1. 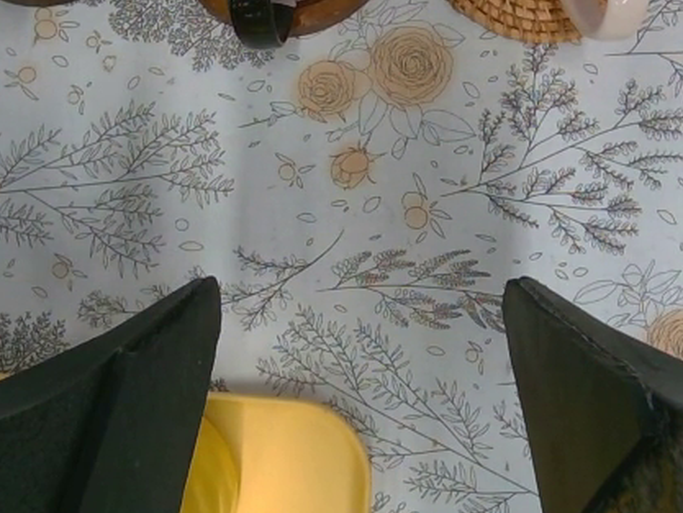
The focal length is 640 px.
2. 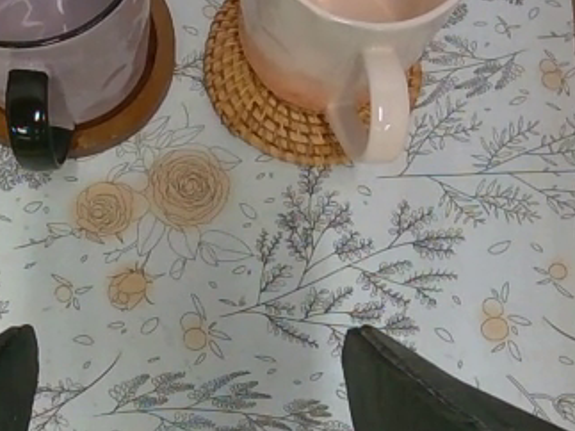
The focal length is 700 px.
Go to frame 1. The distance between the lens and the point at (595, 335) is 10.4 centimetres.
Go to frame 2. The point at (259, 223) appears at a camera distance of 33.1 centimetres.
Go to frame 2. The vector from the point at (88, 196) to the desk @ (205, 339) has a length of 8.7 centimetres.
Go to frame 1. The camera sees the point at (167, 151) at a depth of 30.5 centimetres.
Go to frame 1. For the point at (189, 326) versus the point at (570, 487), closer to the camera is the point at (570, 487).
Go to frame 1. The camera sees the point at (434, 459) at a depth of 29.4 centimetres.
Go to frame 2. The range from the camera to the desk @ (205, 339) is 31.3 centimetres.
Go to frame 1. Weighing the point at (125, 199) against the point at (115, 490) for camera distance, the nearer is the point at (115, 490).
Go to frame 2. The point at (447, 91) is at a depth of 36.2 centimetres.
